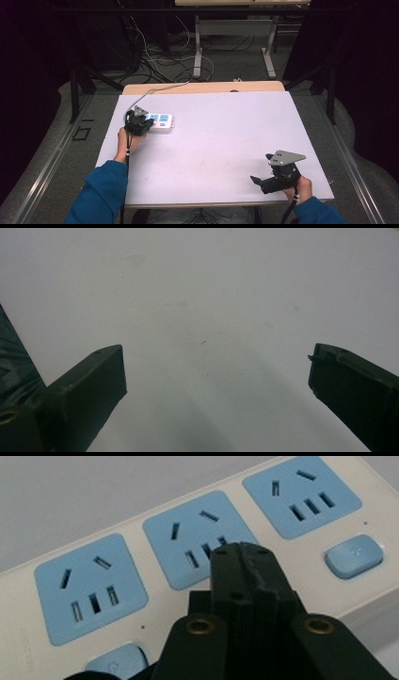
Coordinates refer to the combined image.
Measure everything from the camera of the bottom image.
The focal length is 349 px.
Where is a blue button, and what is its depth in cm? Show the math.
Location: (354, 557)
Edge pixels: (329, 569), (376, 545)
Apparent size = √((376 − 329)² + (569 − 545)²) = 53 px
Real size ≈ 1.8 cm
Distance from the camera = focal length × real size ÷ apparent size = 349 × 1.8 ÷ 53 = 11.9 cm
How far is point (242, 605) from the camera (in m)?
0.077
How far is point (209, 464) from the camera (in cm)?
18.5
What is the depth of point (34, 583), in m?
0.122
